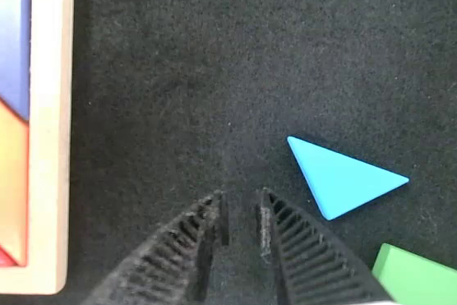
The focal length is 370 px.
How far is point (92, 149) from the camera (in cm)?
13.8
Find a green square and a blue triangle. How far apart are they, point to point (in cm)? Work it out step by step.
Green square: at (431, 288), depth ≈ 14.1 cm
Blue triangle: at (343, 183), depth ≈ 13.7 cm
Offset in the image plane ≈ 5.2 cm
Depth offset = 14.1 − 13.7 = 0.4 cm
Distance = √(offset in the image plane² + depth offset²) = √(5.2² + 0.4²) = 5.2 cm
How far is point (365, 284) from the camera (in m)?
0.088
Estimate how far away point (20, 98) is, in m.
0.130
